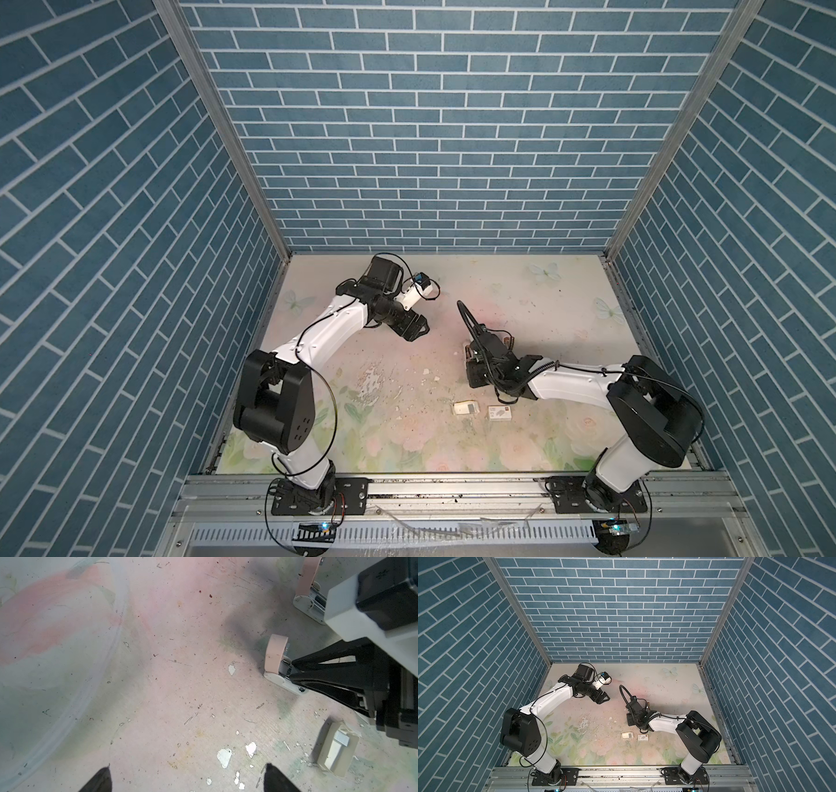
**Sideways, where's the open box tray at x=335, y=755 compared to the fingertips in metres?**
right by 0.194

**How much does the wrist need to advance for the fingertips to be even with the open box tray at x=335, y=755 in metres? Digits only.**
0.110

